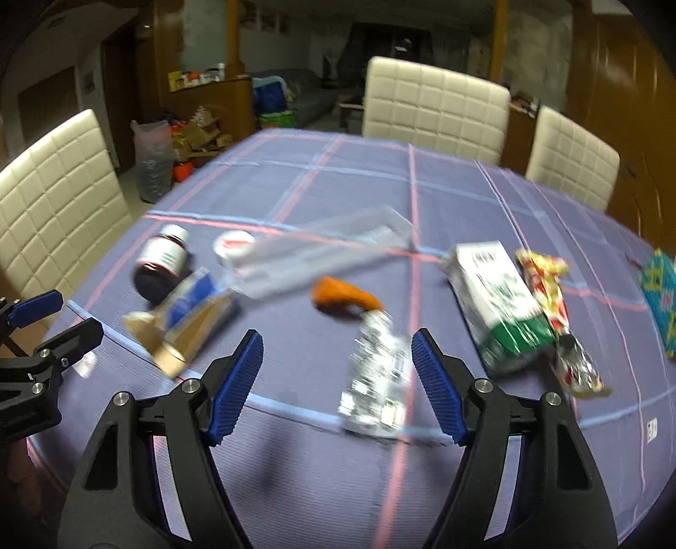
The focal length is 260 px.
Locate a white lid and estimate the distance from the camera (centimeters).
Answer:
[233,245], 22.4 centimeters

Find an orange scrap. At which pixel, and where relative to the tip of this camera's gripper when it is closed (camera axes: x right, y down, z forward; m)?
[342,295], offset (0.002, -0.020, 0.047)

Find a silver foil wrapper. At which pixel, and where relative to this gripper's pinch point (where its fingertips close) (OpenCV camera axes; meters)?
(376,380), offset (0.020, 0.022, 0.000)

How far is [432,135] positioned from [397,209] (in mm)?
442

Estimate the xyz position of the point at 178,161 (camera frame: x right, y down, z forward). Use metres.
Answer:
(-1.426, -0.978, 1.868)

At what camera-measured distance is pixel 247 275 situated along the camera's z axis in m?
0.215

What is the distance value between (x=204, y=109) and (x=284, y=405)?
2.466 metres

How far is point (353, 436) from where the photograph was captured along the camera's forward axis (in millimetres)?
129

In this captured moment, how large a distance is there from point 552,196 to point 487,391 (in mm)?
592

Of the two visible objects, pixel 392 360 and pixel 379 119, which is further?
pixel 379 119

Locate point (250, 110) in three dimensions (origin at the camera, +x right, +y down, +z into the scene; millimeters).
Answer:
(-753, -1387, 1858)

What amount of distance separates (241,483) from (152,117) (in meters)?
2.933

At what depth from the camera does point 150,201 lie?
1783 millimetres

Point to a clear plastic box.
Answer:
(321, 253)

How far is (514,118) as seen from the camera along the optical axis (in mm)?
1291

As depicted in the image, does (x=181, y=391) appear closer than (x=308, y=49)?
Yes

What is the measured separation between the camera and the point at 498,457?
0.140 feet

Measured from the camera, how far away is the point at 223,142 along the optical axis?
74.81 inches

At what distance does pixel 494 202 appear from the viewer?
343mm

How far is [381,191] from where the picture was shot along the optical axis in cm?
33.1

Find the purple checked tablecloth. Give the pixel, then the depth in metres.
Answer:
(422, 485), 0.105 metres

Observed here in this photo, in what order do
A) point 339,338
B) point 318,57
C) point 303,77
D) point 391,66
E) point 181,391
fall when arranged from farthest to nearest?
point 318,57, point 303,77, point 391,66, point 339,338, point 181,391

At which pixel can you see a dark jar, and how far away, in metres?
[160,264], 0.166 metres
